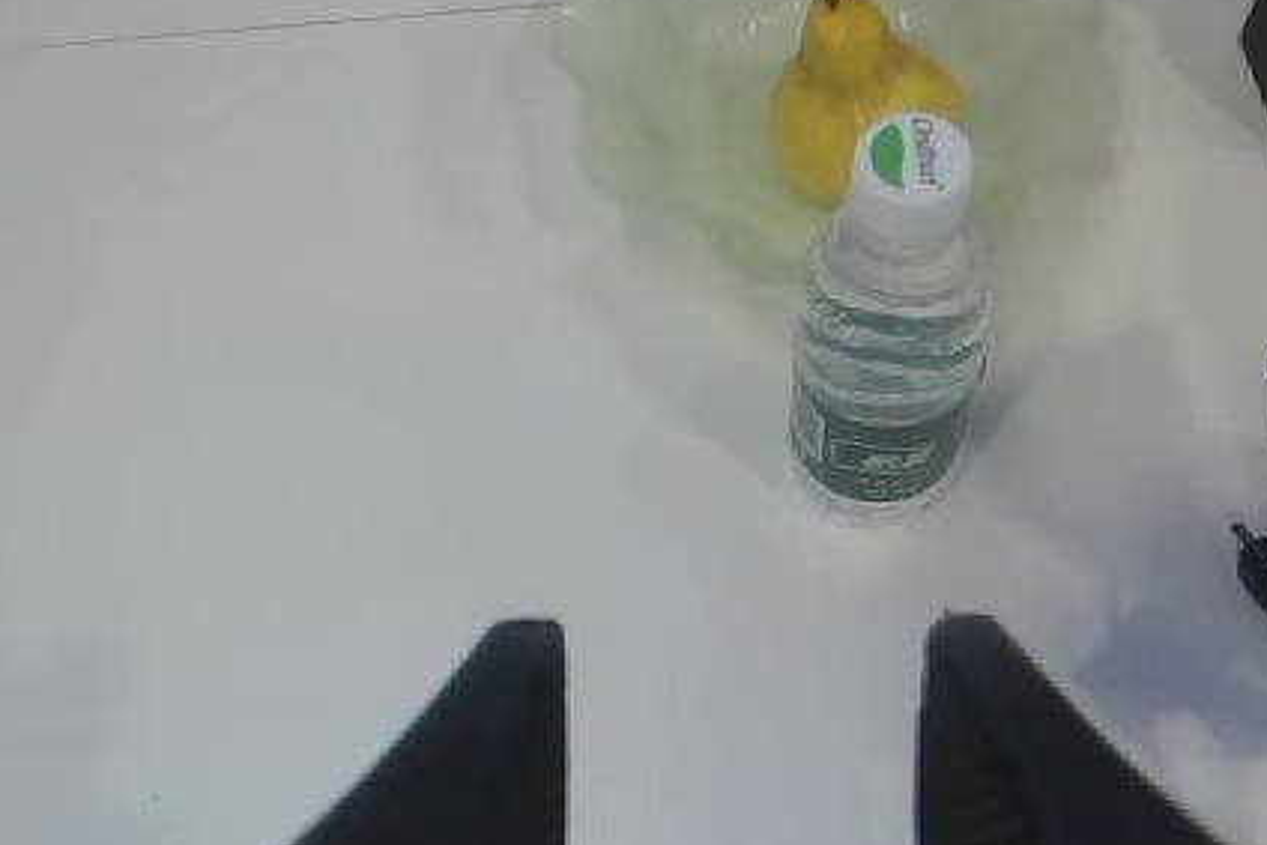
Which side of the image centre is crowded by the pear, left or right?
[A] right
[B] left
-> [A] right
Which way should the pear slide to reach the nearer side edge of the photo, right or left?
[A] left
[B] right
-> [B] right
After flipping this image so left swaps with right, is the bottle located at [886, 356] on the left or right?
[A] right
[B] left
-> [B] left
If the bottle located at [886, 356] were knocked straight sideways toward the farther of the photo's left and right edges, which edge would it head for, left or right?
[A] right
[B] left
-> [B] left
